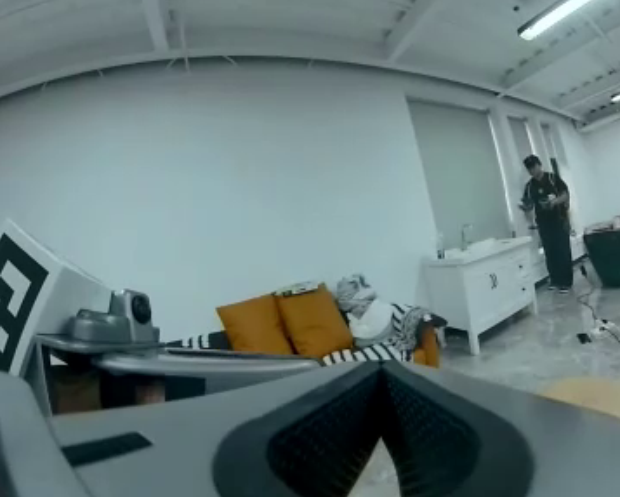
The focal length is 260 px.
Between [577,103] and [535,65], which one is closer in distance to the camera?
[535,65]

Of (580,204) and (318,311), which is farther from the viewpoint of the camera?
(580,204)

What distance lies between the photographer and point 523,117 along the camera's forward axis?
293.4 cm

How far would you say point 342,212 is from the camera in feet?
6.735

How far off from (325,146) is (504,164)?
8.425 feet

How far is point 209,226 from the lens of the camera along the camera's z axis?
1847 millimetres

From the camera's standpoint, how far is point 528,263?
1.899 m

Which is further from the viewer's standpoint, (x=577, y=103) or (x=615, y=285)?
(x=577, y=103)

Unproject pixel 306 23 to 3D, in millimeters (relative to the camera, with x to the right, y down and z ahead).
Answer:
(-139, -1842, 1794)

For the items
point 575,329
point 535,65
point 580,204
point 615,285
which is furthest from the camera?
point 580,204

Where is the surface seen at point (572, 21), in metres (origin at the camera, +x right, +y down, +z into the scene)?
(2.535, -2.428, 1.253)

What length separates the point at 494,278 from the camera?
177.8 cm

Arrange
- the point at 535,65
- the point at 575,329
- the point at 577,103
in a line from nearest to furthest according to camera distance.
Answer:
1. the point at 575,329
2. the point at 535,65
3. the point at 577,103

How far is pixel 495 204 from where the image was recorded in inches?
105.37

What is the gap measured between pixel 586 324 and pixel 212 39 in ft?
12.421

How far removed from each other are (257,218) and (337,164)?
76.9 centimetres

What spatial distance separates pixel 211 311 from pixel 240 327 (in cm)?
27.7

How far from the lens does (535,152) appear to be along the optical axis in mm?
3023

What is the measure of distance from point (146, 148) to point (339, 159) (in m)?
1.459

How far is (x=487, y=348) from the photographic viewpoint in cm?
171.3

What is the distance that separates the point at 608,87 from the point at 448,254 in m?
4.106

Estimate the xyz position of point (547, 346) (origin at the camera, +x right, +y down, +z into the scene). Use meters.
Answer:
(1.677, 0.776, 1.352)

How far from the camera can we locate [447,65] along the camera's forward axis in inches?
90.85
